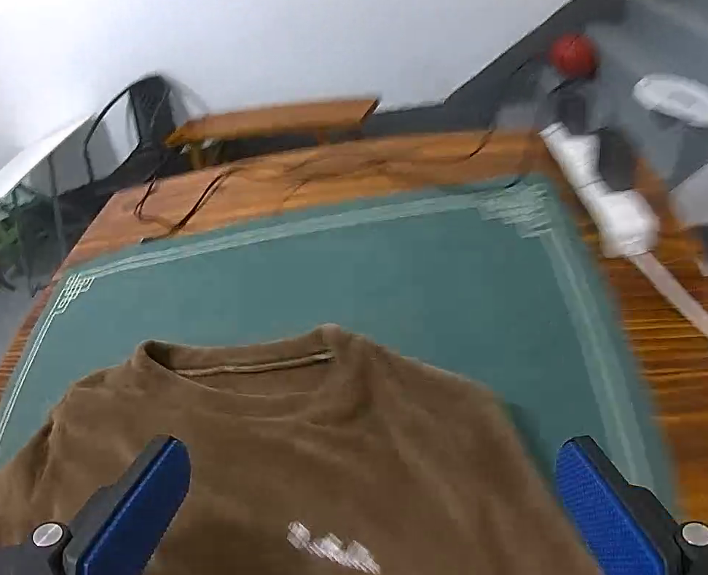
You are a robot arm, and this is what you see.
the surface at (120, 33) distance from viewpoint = 175.4 centimeters
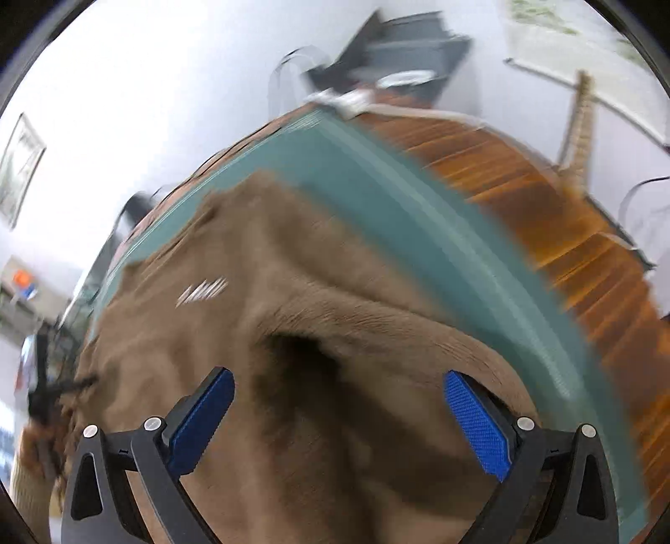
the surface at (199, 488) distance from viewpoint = 12.9 centimeters
